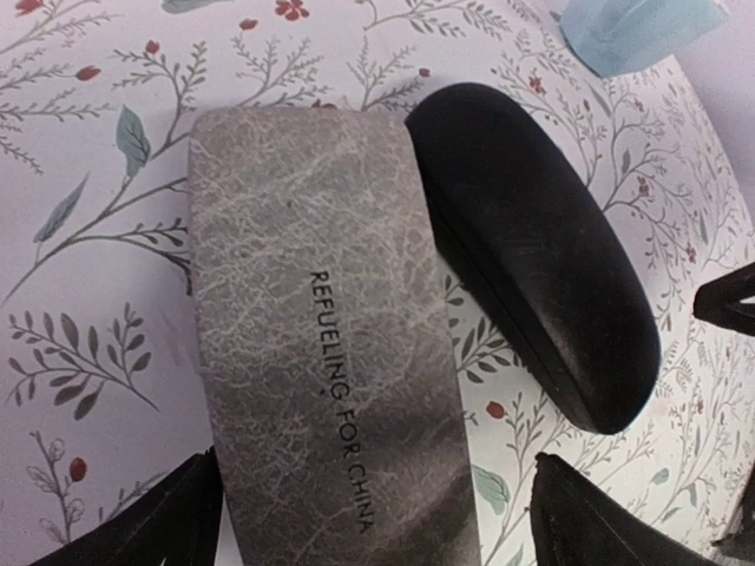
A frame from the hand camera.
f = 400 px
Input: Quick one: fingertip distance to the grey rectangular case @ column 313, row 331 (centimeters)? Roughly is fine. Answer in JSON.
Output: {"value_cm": 4}
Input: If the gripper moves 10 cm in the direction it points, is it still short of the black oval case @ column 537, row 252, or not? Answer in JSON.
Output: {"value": false}
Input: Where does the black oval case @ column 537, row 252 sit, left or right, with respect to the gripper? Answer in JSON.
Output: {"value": "right"}
